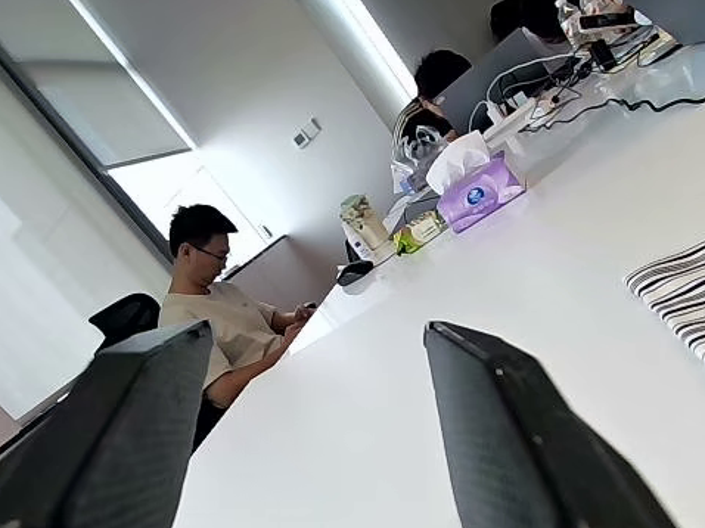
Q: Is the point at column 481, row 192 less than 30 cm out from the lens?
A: No
